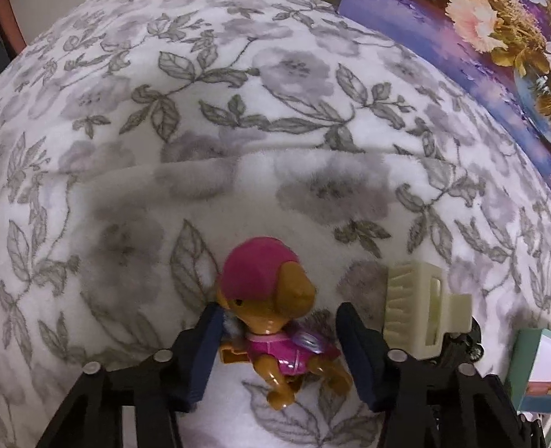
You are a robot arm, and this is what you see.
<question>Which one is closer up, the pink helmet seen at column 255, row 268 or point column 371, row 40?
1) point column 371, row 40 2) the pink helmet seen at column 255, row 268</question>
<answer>2</answer>
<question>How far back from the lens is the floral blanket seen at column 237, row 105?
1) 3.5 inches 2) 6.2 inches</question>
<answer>2</answer>
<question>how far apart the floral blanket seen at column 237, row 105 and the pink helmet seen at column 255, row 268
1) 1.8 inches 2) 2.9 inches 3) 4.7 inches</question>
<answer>3</answer>
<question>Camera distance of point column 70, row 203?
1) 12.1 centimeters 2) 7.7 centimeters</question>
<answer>1</answer>
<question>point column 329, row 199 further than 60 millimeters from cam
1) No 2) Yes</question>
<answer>2</answer>
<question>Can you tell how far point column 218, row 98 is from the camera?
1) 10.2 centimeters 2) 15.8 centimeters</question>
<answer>2</answer>
